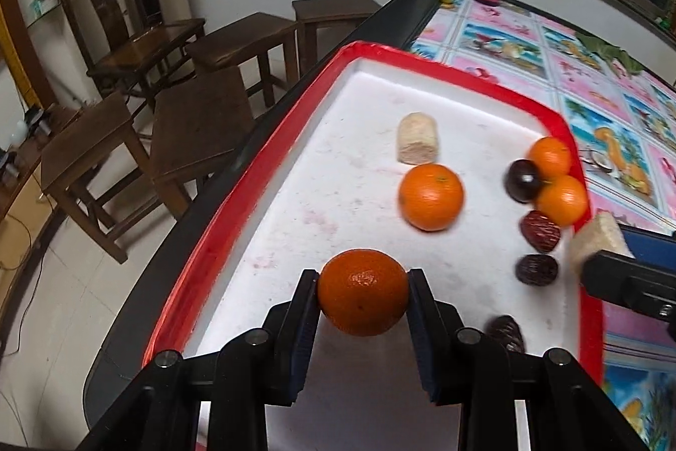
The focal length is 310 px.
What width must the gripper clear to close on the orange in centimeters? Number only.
3.2

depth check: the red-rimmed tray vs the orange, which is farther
red-rimmed tray

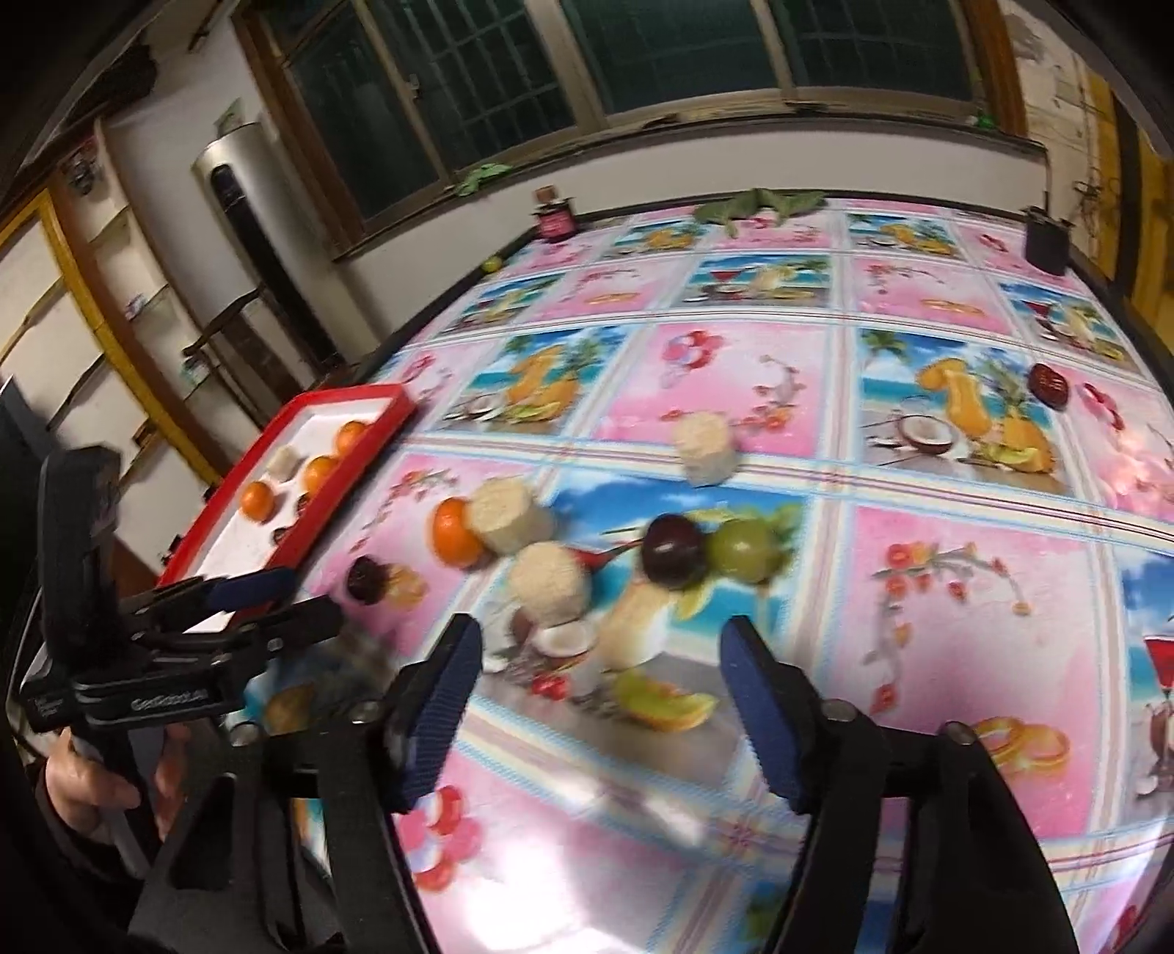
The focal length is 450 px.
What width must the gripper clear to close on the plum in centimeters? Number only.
2.7

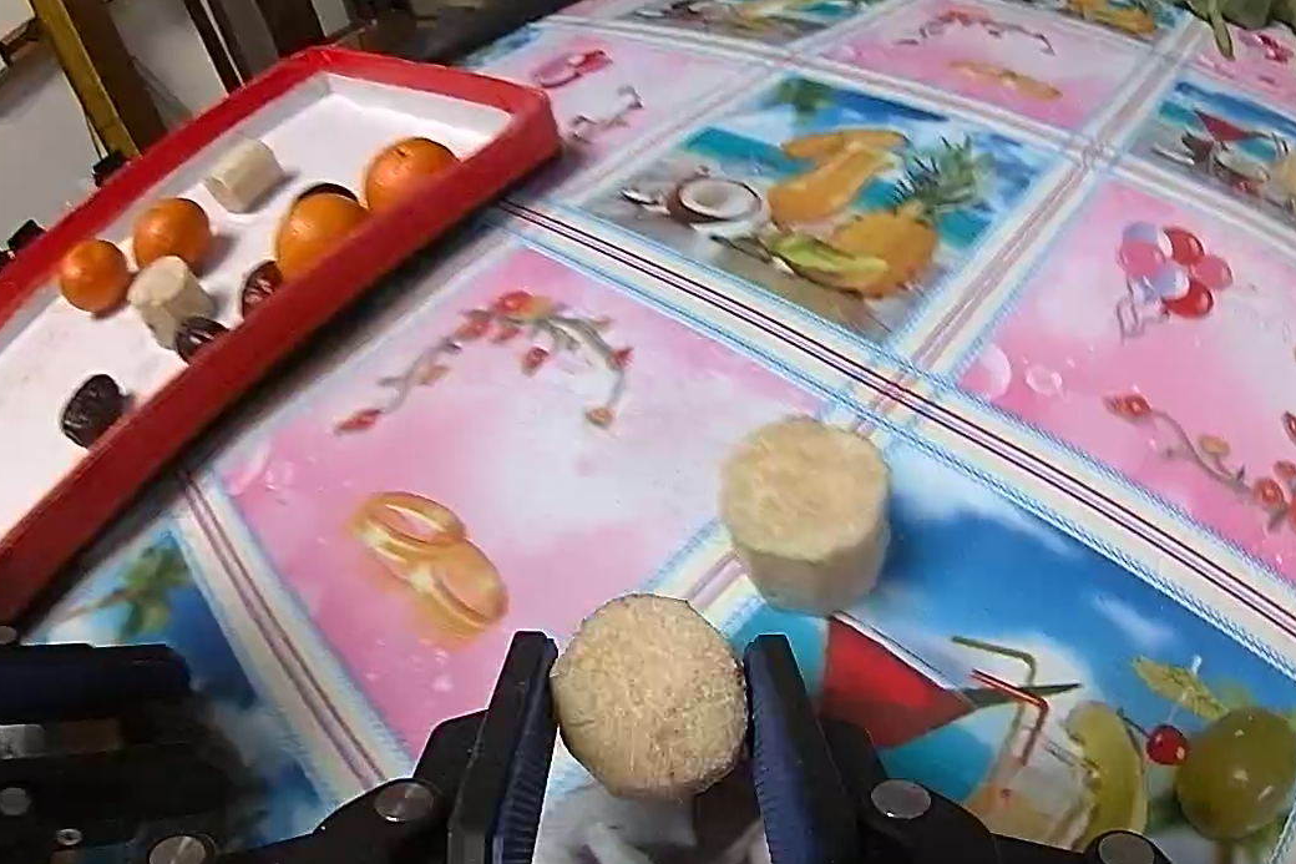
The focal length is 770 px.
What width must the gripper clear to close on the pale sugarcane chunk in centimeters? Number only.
3.2

